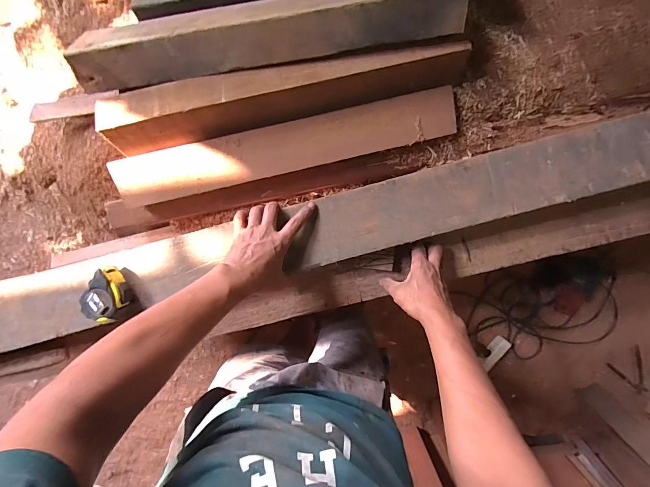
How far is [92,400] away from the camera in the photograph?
0.928ft

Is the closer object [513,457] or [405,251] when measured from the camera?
[513,457]

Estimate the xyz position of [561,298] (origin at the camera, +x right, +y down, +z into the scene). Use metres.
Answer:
(0.909, 0.213, 1.291)

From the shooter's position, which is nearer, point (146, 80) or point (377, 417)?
point (377, 417)

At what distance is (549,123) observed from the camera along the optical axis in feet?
2.662

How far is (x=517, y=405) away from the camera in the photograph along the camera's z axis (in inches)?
53.92

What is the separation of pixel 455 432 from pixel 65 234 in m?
1.393

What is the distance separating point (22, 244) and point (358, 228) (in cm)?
136.3

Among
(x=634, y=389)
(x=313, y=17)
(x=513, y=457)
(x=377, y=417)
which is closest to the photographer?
(x=513, y=457)

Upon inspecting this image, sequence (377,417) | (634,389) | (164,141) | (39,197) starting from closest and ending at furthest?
(377,417), (164,141), (39,197), (634,389)

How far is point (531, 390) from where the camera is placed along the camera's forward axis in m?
1.380

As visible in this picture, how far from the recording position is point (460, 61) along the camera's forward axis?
700 millimetres

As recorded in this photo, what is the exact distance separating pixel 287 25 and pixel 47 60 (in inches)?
36.03

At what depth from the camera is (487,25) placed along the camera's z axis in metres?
0.778

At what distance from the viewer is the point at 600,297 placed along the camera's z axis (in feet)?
4.318

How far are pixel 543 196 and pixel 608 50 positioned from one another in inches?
20.87

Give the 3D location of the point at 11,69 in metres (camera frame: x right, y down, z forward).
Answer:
(-1.038, -0.577, 1.114)

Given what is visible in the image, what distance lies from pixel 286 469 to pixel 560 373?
1508 millimetres

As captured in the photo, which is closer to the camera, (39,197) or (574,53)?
(574,53)

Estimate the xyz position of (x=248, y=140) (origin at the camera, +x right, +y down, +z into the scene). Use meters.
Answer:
(-0.168, -0.223, 0.731)

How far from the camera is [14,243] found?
1244mm

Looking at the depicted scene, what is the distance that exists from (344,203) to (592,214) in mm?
487

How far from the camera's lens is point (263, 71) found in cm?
68.9
